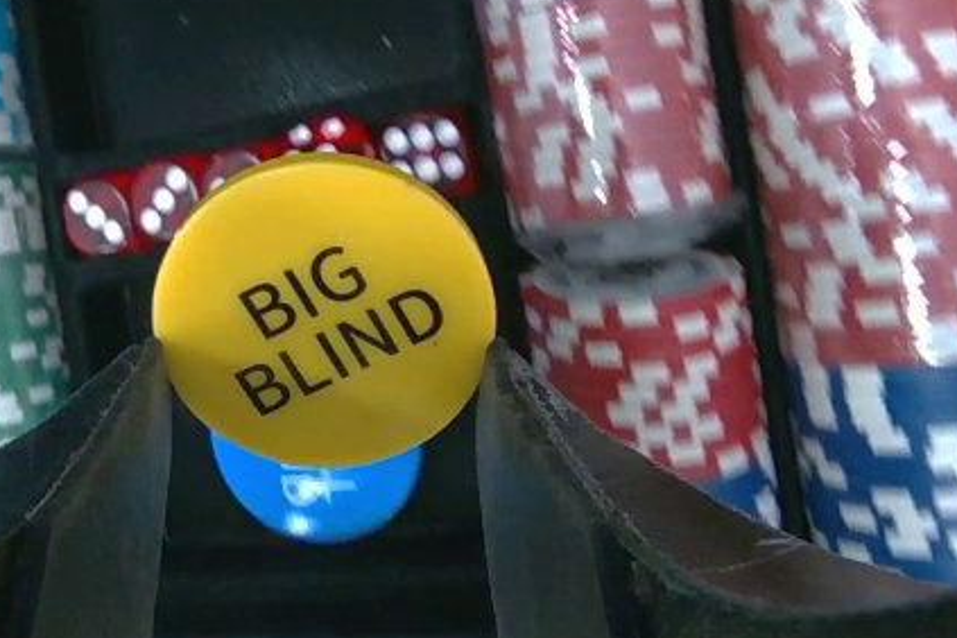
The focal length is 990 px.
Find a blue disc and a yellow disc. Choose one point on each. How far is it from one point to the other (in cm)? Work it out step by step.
Blue disc: pixel (313, 503), depth ≈ 21.9 cm
Yellow disc: pixel (326, 299), depth ≈ 13.9 cm
Difference in the image plane ≈ 5.0 cm
Depth difference = 21.9 − 13.9 = 8.0 cm
Distance = √(difference in the image plane² + depth difference²) = √(5.0² + 8.0²) = 9.4 cm
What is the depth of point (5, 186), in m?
0.21
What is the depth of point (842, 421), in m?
0.16
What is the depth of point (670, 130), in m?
0.16
